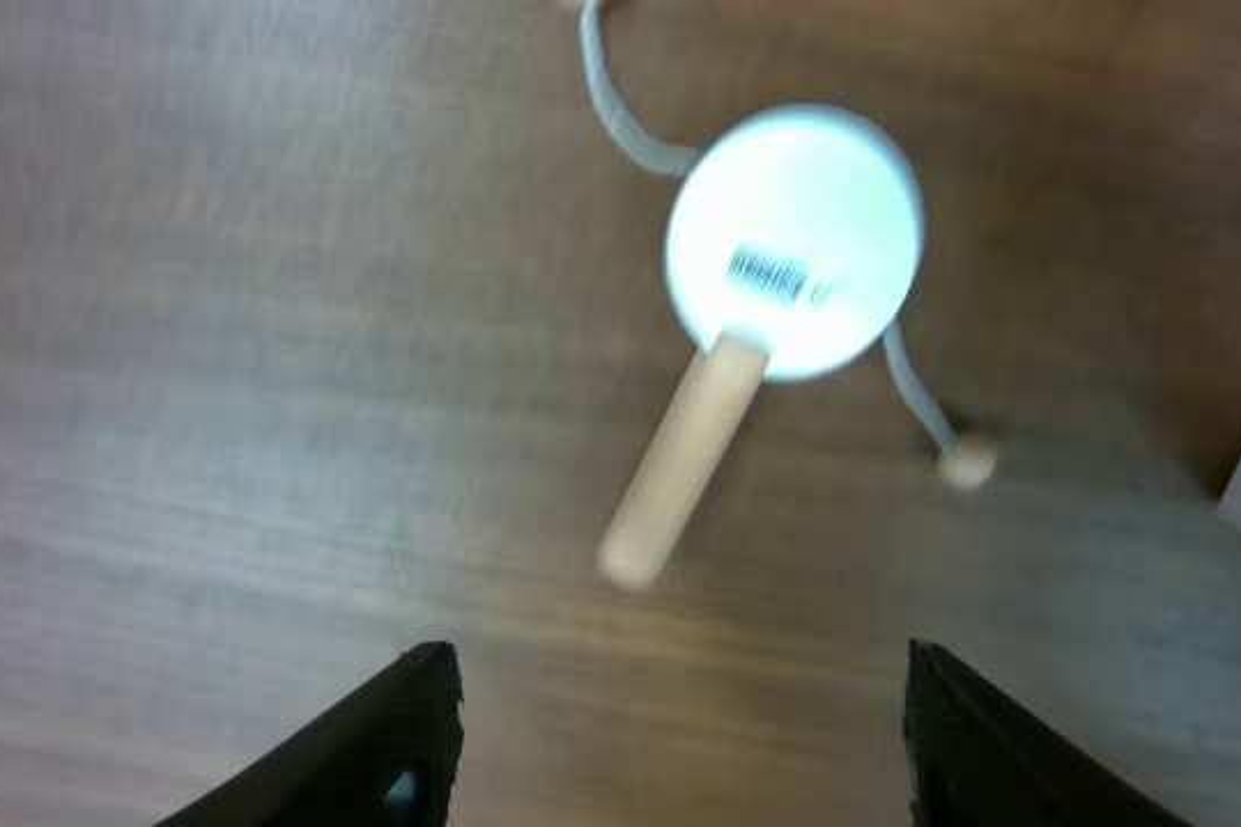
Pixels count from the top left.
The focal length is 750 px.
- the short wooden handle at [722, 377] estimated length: 2.3 in
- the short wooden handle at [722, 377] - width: 0.6 in
